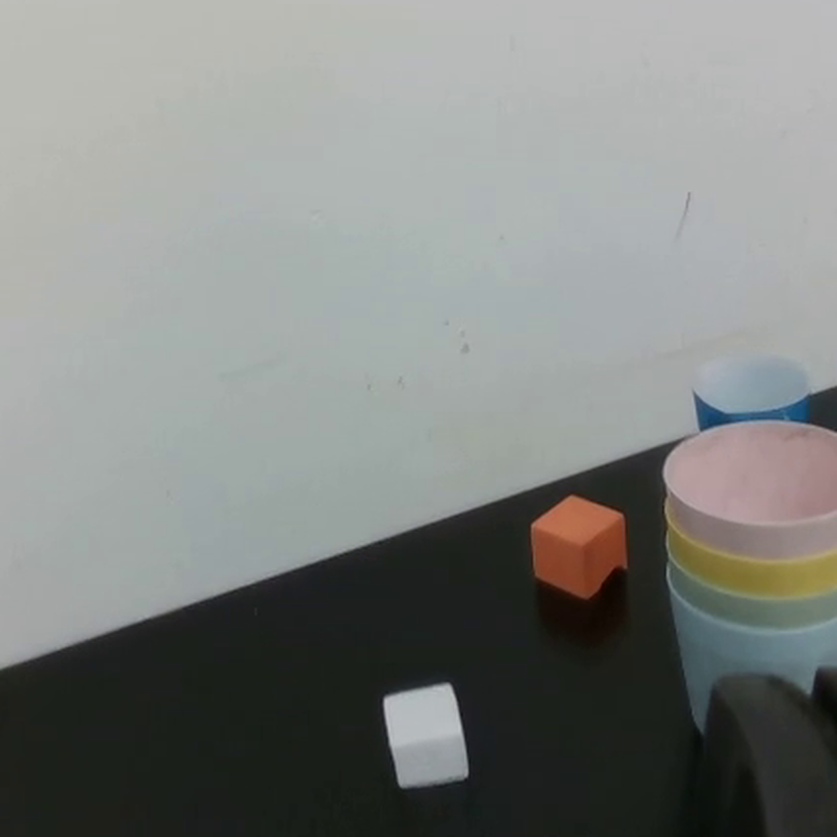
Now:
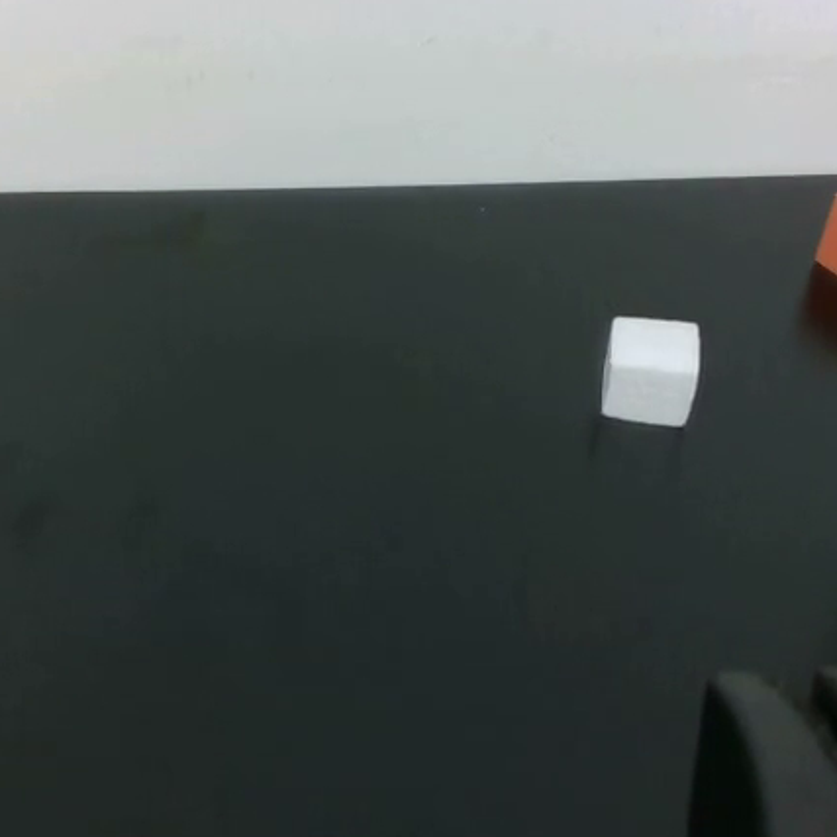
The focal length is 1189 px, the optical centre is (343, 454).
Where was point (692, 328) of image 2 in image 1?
[447, 689]
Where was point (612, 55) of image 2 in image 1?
[322, 457]
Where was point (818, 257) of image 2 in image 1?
[537, 575]
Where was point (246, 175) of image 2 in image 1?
[39, 642]
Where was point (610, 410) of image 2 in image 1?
[405, 782]
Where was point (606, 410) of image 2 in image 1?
[402, 783]
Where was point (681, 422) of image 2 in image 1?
[465, 774]
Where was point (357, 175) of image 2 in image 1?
[139, 610]
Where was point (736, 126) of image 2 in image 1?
[440, 477]
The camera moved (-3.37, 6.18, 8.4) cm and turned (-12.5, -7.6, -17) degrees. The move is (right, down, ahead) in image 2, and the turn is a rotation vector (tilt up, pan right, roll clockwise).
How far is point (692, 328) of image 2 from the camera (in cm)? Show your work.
Match in image 1: (447, 689)
Lens distortion: small
Without the rotation = (447, 689) rotated by (12.5, 7.6, 17) degrees = (568, 475)
Parallax in y = 475 - 328 = 147 px
Pixels from centre = 475 - 454 = 21 px
Depth = (focal length * move down - pixels from centre * move ahead) / parallax = (1189 * 6.18 - 21 * 8.4) / 147 = (7348.02 - 176.4) / 147 = 7171.62 / 147 = 48.8 cm
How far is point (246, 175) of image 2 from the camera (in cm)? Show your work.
Match in image 1: (39, 642)
Lens distortion: small
Without the rotation = (39, 642) rotated by (12.5, 7.6, 17) degrees = (199, 312)
Parallax in y = 312 - 175 = 137 px
Pixels from centre = 312 - 454 = -142 px
Depth = (focal length * move down - pixels from centre * move ahead) / parallax = (1189 * 6.18 - (-142) * 8.4) / 137 = (7348.02 - (-1192.8)) / 137 = 8540.82 / 137 = 62.3 cm
